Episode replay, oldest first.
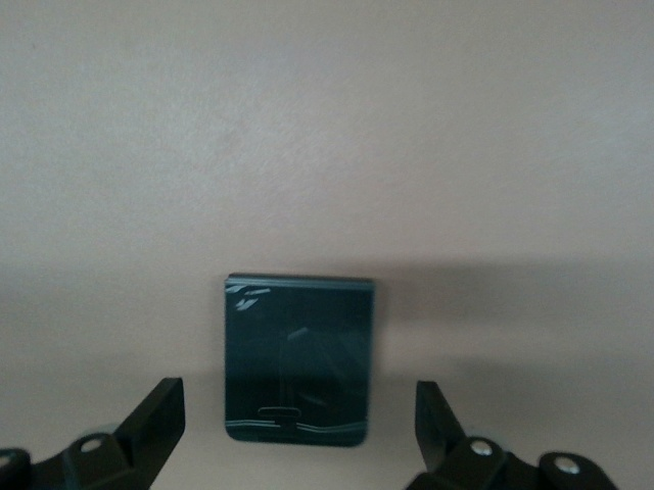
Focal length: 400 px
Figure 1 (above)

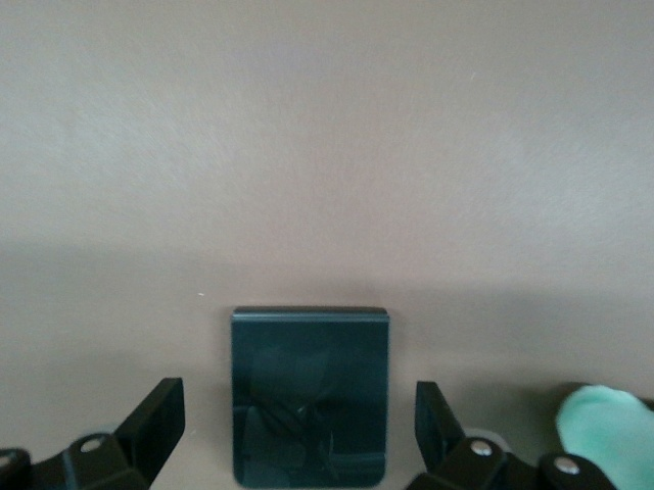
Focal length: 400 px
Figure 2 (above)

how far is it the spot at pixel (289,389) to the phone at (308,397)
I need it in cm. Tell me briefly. My estimate is 1.0 centimetres.
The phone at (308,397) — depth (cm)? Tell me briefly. About 18.5 centimetres from the camera.
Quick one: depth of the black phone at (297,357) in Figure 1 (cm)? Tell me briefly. It's 19.2 centimetres away.
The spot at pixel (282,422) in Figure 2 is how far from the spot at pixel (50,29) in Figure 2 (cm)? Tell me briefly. About 21.1 centimetres apart.
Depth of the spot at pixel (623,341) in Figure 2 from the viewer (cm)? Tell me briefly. That's 19.5 centimetres.
